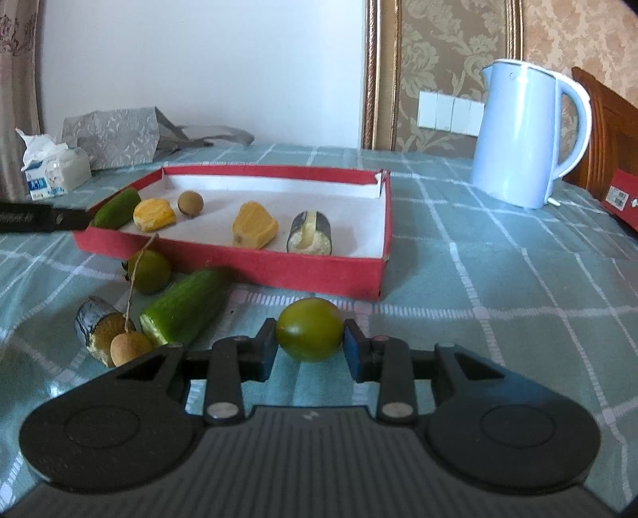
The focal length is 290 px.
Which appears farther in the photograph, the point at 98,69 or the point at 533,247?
the point at 98,69

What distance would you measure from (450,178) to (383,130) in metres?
0.250

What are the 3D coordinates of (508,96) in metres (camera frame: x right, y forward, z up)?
(0.297, 0.341, 0.248)

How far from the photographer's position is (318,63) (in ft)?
2.125

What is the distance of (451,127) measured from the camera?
24.51 inches

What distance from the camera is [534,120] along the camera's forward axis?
329 millimetres

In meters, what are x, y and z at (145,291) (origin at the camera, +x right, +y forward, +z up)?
(-0.128, 0.194, -0.025)

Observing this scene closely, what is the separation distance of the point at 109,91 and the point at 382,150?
885 millimetres

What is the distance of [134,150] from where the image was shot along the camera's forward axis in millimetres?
487

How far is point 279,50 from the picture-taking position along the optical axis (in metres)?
0.632

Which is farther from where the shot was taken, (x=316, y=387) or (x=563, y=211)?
(x=563, y=211)

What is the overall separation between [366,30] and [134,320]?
2.255 ft

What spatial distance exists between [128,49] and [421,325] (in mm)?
1049

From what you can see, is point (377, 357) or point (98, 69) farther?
point (98, 69)

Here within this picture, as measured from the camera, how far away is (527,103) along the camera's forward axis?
324 millimetres

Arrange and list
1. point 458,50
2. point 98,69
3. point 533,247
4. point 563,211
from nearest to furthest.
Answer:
point 533,247, point 563,211, point 458,50, point 98,69

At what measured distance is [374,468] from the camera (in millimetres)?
42

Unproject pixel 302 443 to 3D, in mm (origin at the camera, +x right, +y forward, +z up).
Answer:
(-3, 48, -35)

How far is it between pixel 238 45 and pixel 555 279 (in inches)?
33.11

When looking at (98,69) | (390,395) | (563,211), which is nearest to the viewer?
(390,395)

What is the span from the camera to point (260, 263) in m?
0.200

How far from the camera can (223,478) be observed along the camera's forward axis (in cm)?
3.7

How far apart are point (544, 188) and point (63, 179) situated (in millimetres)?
844
